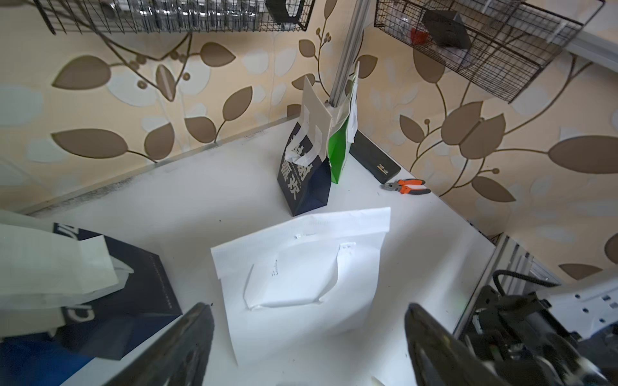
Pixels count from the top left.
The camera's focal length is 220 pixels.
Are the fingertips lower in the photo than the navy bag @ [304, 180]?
Yes.
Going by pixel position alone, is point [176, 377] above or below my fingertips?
In the picture, point [176, 377] is below the fingertips.
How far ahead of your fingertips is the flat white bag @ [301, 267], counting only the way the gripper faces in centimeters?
That'd be 15.3cm.
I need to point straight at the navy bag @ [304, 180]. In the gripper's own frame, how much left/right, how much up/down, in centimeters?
Move 0.7cm to the left and 9.5cm down.
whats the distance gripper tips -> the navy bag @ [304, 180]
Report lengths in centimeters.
36.2cm away.
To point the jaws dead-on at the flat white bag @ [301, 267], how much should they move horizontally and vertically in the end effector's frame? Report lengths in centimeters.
Shift 0.9cm to the left and 12.7cm down.
